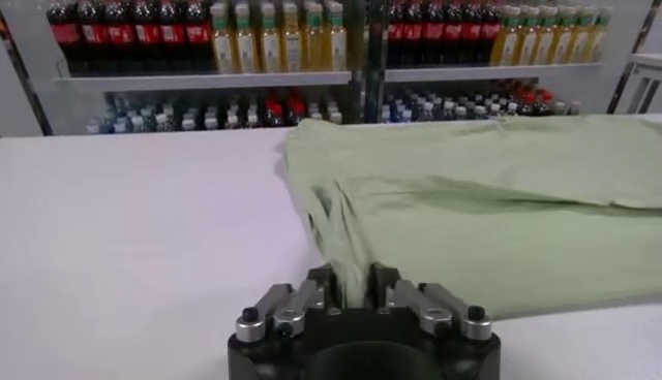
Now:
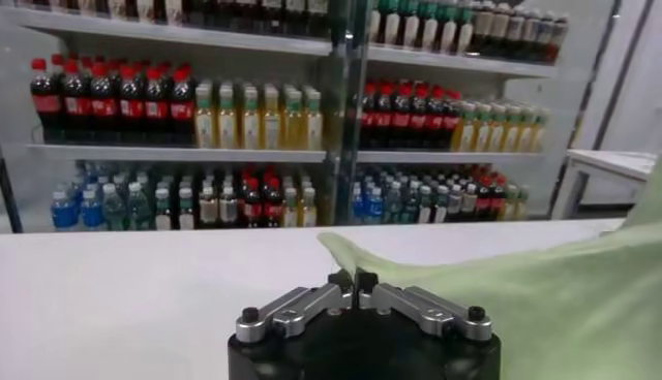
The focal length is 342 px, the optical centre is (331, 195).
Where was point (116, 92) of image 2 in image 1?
[130, 17]
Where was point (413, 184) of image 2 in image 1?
[447, 105]
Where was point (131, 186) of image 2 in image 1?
[158, 117]
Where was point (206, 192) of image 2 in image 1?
[231, 121]
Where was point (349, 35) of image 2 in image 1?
out of view
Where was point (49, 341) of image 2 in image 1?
[66, 220]
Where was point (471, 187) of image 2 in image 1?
[512, 106]
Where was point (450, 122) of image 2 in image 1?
[490, 30]
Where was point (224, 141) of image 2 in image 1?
[245, 66]
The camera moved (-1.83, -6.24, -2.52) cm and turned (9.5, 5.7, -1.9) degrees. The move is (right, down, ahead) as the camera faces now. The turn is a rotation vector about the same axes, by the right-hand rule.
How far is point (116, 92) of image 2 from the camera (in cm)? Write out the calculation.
In image 1: (130, 17)
Lens distortion: small
Corrected for the turn = (130, 17) rotated by (-9.5, -5.7, 1.9) degrees = (103, 68)
Shift in y = 68 - 92 = -24 px
Pixels from centre = 68 - 195 = -127 px
Depth = (focal length * move down - pixels from centre * move ahead) / shift = (342 * (-6.24) - (-127) * (-2.52)) / (-24) = (-2134.08 - 320.04) / (-24) = -2454.12 / (-24) = 102.3 cm
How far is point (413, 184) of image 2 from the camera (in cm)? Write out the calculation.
In image 1: (447, 105)
Lens distortion: small
Corrected for the turn = (447, 105) rotated by (-9.5, -5.7, 1.9) degrees = (409, 168)
Shift in y = 168 - 184 = -16 px
Pixels from centre = 168 - 195 = -27 px
Depth = (focal length * move down - pixels from centre * move ahead) / shift = (342 * (-6.24) - (-27) * (-2.52)) / (-16) = (-2134.08 - 68.04) / (-16) = -2202.12 / (-16) = 137.6 cm
